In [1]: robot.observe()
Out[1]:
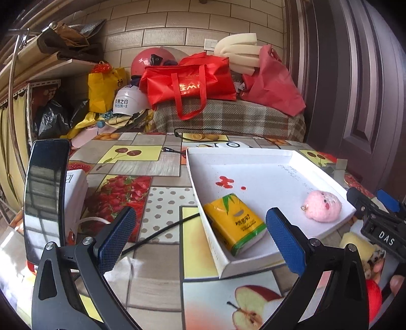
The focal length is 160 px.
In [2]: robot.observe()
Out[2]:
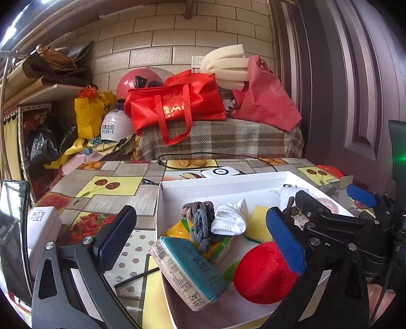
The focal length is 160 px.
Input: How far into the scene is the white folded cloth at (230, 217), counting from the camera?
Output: 16.1cm.
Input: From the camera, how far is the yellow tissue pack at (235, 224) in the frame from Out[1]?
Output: 16.6cm.
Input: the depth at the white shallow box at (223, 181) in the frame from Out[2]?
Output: 30.2cm.
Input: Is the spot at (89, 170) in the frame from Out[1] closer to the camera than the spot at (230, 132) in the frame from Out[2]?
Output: Yes.
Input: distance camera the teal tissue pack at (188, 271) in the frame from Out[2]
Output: 10.1cm.
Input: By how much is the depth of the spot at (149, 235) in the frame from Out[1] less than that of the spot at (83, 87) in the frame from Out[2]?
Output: 39.3cm.
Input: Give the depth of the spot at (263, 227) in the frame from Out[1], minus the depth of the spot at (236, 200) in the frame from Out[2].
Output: -13.3cm.
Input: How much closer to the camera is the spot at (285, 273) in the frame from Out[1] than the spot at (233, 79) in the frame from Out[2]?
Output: 50.0cm.
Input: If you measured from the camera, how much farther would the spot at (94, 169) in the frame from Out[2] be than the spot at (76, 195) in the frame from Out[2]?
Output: 14.2cm.
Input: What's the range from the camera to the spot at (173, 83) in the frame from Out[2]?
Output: 57.2cm.
